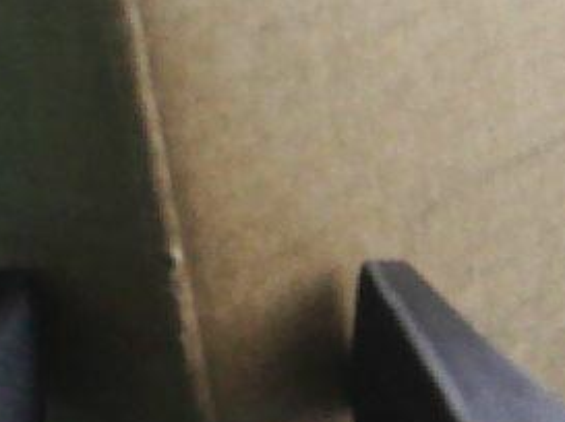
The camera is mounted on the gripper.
How far away from the viewer does pixel column 363, row 255 sit? A rough figure will do. Answer: Looks like 13 cm.
For this image, is the camera closer to pixel column 313, row 269 or not, when compared with pixel column 87, row 17? Answer: no
Which is further off, pixel column 501, row 147 or pixel column 214, row 135? Answer: Pixel column 501, row 147 is farther.
What is the distance between the camera and pixel column 23, row 292? A rough figure will do. Answer: Roughly 11 cm.
Based on this photo, what's the distance between pixel column 87, row 17 and pixel column 214, row 135? A rough figure will do. Answer: Around 2 cm, point to point.
From this vantage point, how far off is pixel column 506, row 325? A rough figure will do. Answer: It's roughly 16 cm from the lens.
What distance separates pixel column 313, row 269 from pixel column 23, row 292? A rough figure will do. Answer: That's roughly 3 cm.
I want to know how far pixel column 506, row 325 is from pixel column 501, row 147. A rough figure will do. Answer: approx 3 cm
